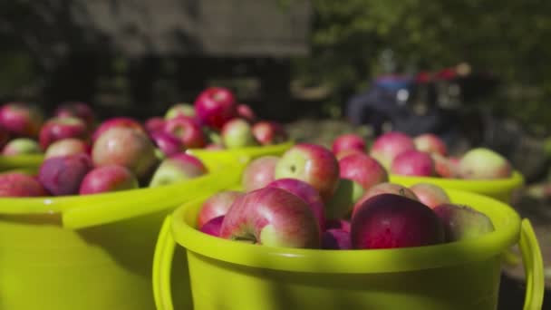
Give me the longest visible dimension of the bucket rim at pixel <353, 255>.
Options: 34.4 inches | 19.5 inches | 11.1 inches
11.1 inches
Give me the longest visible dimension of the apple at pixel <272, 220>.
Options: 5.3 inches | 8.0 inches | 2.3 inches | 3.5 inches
3.5 inches
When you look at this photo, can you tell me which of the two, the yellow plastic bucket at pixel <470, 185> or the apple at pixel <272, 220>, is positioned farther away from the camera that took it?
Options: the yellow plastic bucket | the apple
the yellow plastic bucket
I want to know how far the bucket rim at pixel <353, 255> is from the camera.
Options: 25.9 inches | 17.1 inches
25.9 inches
